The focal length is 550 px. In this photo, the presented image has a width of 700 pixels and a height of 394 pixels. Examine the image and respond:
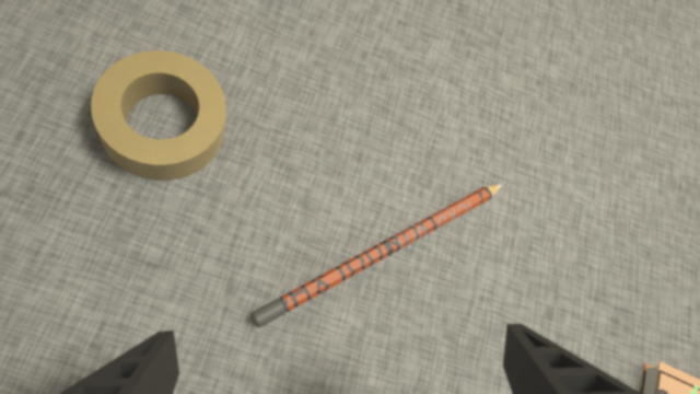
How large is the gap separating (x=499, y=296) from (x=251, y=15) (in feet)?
0.618

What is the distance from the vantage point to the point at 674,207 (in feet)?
1.017

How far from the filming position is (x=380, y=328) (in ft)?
0.803

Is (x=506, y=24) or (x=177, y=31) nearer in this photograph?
(x=177, y=31)

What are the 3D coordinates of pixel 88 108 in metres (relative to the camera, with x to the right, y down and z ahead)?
(-0.117, -0.039, 0.244)

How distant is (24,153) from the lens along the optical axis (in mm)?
231

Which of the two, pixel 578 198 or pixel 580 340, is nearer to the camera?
pixel 580 340

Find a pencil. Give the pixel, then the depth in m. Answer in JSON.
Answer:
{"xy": [370, 257], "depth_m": 0.247}

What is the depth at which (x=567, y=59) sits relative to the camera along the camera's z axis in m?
0.327

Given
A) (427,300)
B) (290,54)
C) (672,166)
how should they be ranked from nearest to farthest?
1. (427,300)
2. (290,54)
3. (672,166)

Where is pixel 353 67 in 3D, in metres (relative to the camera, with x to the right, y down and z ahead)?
(0.002, -0.068, 0.287)

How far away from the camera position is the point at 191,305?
228 millimetres

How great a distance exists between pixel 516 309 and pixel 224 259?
14.1 centimetres

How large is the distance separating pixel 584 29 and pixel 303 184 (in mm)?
210

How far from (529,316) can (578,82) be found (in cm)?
14.6

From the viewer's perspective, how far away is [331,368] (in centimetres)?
23.4

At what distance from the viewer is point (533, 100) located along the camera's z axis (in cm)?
31.0

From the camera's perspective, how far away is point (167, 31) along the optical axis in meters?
0.267
